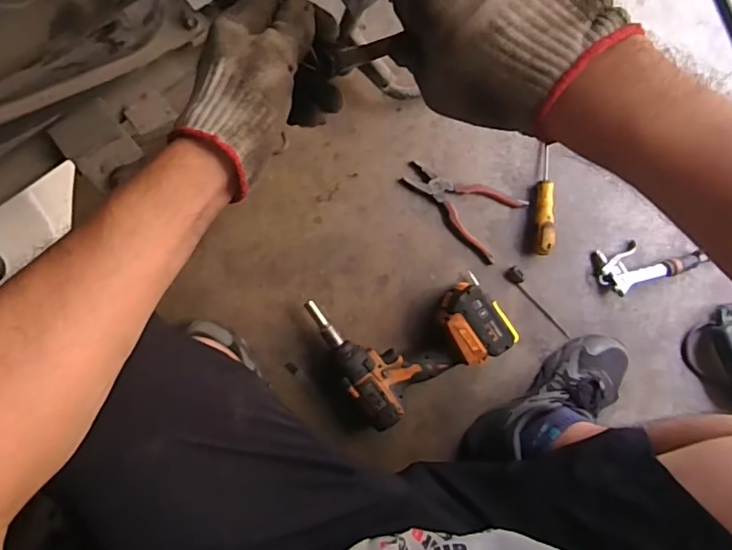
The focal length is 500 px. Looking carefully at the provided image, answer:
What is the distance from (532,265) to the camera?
816 mm

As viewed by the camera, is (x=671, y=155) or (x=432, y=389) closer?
(x=671, y=155)

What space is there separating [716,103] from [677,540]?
1.160ft

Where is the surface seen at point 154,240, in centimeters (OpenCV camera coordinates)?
(-11.6, -1.9, 27.8)

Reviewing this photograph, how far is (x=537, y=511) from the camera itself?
19.31 inches

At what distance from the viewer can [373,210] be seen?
0.776 m

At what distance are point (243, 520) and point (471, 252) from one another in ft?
1.754

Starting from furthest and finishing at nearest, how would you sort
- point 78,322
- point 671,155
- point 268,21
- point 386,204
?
point 386,204 → point 268,21 → point 78,322 → point 671,155

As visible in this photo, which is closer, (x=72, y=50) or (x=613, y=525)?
(x=72, y=50)

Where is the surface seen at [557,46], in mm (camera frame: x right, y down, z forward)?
(90, -107, 236)

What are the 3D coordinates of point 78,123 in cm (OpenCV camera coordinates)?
(-28.8, -15.2, 50.4)

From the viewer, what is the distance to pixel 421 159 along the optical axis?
791 mm

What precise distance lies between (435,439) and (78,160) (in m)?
0.618

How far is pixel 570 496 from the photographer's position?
482mm

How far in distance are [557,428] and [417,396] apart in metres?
0.208

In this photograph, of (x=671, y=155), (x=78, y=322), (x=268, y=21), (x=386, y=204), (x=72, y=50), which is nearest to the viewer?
(x=671, y=155)

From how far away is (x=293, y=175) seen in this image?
750 millimetres

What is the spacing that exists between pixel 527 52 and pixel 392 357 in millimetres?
549

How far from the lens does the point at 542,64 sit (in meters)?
0.238

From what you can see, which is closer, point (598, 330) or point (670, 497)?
point (670, 497)

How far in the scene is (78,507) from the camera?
31.9cm

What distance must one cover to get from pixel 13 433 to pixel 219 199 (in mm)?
160

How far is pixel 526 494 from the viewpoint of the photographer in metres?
0.512
